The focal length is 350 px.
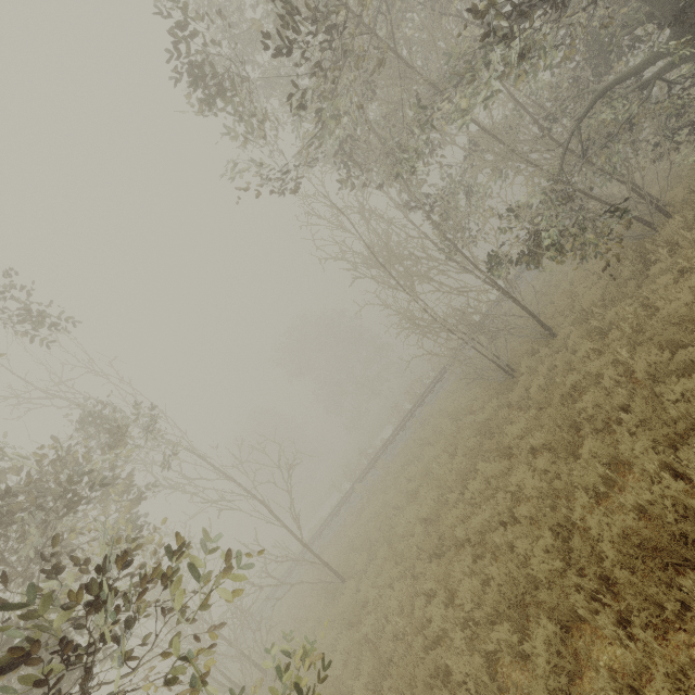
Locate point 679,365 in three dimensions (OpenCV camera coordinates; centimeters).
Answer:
(579, 31, 606)

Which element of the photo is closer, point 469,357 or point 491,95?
point 491,95

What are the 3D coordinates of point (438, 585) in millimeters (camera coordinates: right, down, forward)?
(2013, 5292, 7715)

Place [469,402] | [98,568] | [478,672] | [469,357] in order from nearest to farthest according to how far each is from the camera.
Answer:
[98,568], [478,672], [469,357], [469,402]

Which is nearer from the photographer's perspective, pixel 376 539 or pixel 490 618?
pixel 490 618

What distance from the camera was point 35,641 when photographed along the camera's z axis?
7.38ft

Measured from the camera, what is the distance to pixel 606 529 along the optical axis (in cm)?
483

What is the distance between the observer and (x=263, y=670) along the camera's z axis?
43.5ft

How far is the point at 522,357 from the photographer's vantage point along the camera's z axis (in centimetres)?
1223

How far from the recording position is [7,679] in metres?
5.17

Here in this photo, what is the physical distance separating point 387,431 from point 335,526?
1401 centimetres

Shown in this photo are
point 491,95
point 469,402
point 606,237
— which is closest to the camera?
point 491,95

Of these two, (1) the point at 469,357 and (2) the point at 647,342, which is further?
(1) the point at 469,357

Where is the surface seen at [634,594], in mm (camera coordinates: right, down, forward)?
(3297, 2835, 3988)

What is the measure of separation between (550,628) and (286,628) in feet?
57.1

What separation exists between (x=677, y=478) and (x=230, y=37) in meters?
14.0

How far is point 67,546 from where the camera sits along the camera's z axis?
6.12m

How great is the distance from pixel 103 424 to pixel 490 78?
452 inches

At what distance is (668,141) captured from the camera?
9648 mm

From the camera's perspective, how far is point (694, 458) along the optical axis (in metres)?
4.66

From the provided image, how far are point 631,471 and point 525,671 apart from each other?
349cm

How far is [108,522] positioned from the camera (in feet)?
15.9
